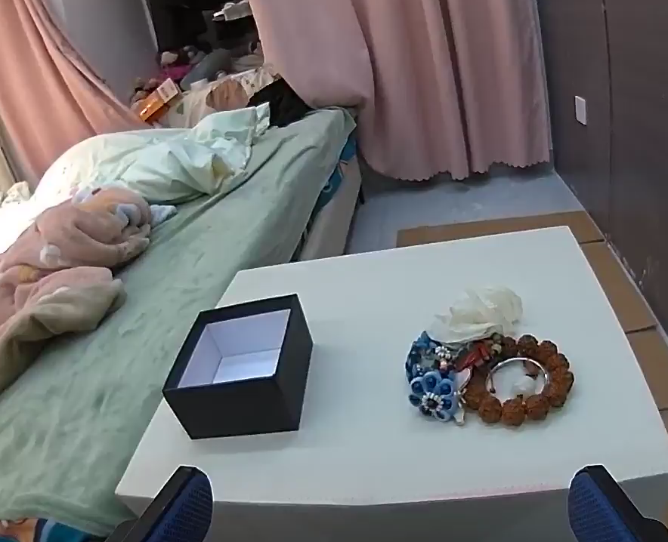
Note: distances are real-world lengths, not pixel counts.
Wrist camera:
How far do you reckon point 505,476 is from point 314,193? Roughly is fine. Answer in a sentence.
The segment joining point 505,476 and point 314,193 has a length of 962 mm.
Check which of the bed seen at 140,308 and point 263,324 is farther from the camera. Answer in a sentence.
Comparing point 263,324 and the bed seen at 140,308, the more distant object is the bed seen at 140,308.
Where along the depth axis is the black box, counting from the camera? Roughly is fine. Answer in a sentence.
The distance between the lens and the black box is 448 mm.
